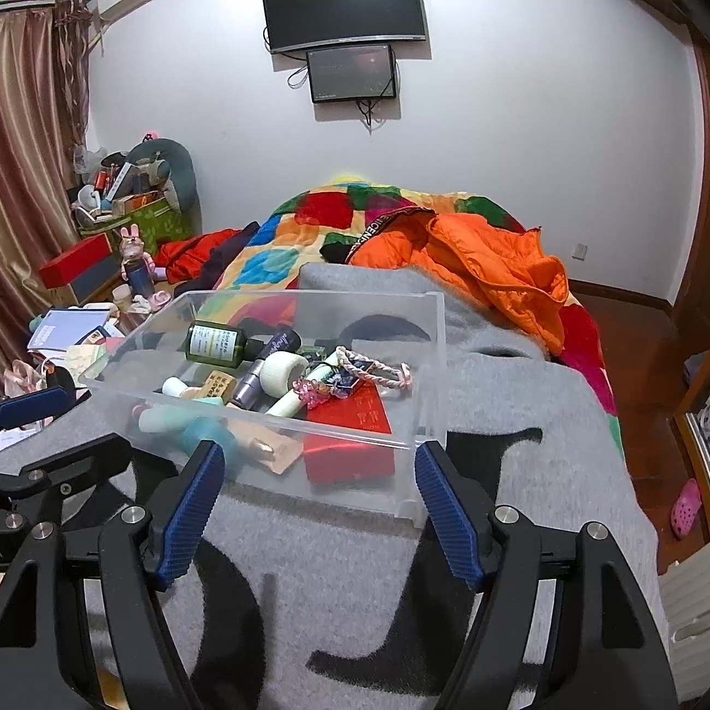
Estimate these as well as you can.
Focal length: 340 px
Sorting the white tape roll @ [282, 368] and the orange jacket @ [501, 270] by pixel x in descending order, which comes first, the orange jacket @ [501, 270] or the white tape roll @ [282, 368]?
the orange jacket
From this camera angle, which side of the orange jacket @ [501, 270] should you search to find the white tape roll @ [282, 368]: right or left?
left
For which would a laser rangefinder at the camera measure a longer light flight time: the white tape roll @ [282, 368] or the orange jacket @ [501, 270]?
the orange jacket
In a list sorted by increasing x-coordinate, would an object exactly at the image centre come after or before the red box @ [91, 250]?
after
